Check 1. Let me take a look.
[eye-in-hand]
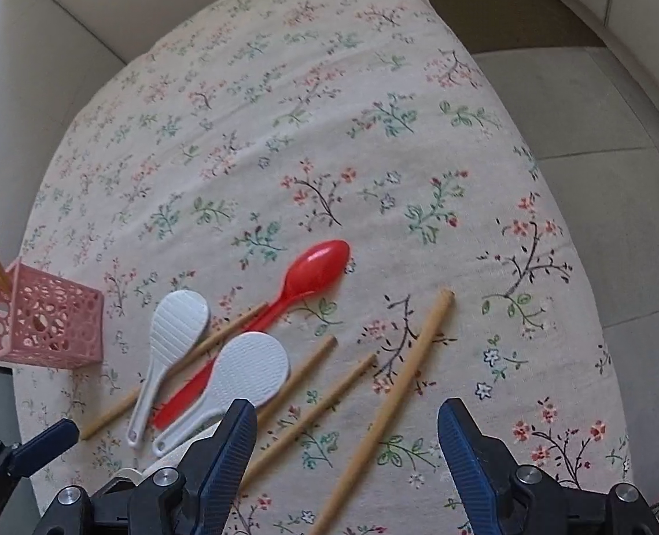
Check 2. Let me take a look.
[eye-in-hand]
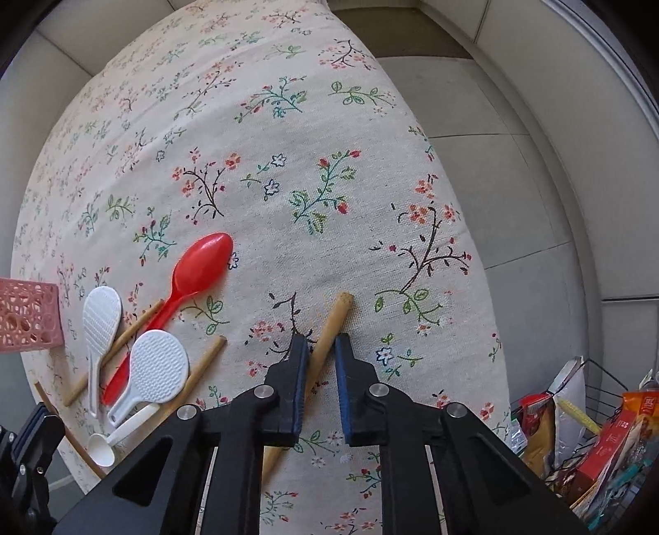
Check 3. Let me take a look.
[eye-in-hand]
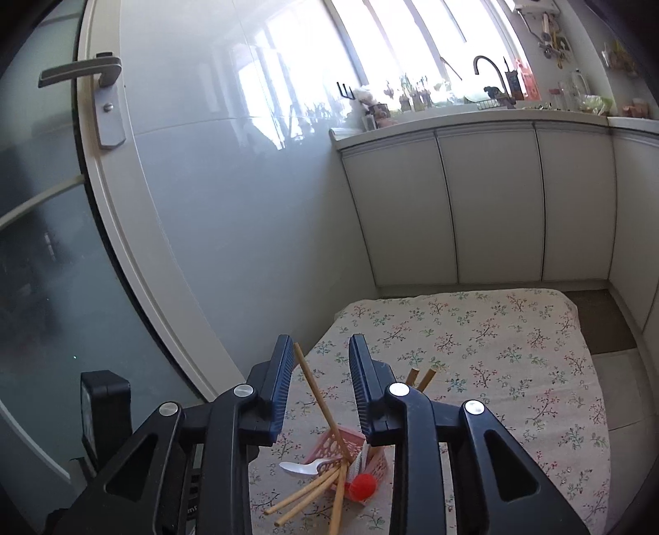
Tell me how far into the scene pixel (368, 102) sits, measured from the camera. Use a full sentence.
Relative to the camera, pixel (368, 102) sits at a depth of 1.219 meters.
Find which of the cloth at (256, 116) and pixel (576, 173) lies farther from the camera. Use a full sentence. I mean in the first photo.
Of the cloth at (256, 116) and pixel (576, 173), the one with the larger depth is pixel (576, 173).
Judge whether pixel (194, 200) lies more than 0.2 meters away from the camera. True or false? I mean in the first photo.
True
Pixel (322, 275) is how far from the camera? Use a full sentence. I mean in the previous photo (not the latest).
As far as I can tell, pixel (322, 275) is 0.131 meters from the camera.
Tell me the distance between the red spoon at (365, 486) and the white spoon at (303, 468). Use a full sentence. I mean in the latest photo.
The 3D distance between the red spoon at (365, 486) and the white spoon at (303, 468) comes to 0.101 meters.
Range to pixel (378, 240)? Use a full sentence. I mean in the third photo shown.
The scene depth at pixel (378, 240) is 1.096 meters.
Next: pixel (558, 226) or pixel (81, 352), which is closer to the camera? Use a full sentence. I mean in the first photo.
Of pixel (558, 226) and pixel (81, 352), nearest the camera position is pixel (558, 226).
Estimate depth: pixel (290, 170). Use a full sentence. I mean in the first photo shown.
The distance from the camera to pixel (290, 170) is 0.255 meters.
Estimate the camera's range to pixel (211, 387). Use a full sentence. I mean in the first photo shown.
As far as I can tell, pixel (211, 387) is 0.217 meters from the camera.
